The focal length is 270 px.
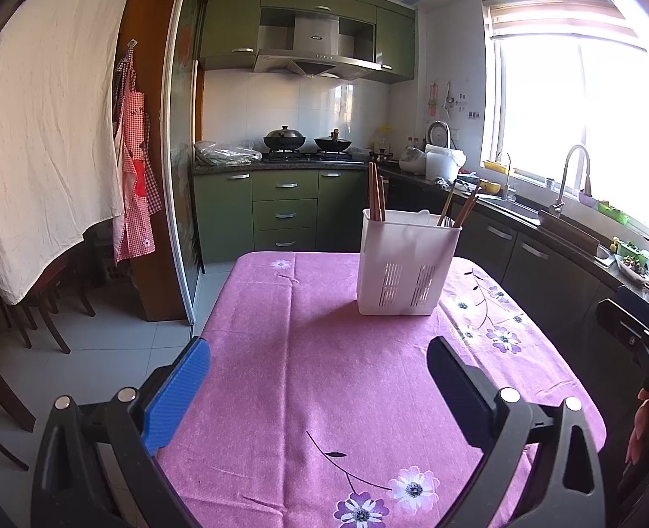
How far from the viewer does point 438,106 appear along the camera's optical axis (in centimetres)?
173.0

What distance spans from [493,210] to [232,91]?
6.835ft

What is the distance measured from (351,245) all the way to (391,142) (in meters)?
1.09

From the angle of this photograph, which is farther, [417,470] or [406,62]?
[406,62]

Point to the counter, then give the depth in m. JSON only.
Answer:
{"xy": [471, 199], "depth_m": 0.326}

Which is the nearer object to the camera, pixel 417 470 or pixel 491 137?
pixel 417 470

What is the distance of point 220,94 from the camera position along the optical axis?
1.75 m

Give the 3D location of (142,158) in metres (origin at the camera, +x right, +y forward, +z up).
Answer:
(-0.805, 0.905, 0.473)

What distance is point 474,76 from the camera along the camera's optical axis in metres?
1.30

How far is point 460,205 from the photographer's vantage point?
3.662 ft

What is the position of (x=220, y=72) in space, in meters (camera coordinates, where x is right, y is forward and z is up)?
(-0.858, 1.658, 1.601)

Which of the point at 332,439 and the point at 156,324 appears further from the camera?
the point at 156,324

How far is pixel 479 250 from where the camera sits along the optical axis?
1037 mm

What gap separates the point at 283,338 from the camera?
1.176ft

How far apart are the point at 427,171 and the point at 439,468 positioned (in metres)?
1.57

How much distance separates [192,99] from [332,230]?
148.3 centimetres

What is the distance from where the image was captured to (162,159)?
95.2 centimetres

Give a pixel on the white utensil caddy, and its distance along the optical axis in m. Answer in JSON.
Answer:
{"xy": [400, 277], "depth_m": 0.382}

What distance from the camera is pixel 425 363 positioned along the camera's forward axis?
1.063ft
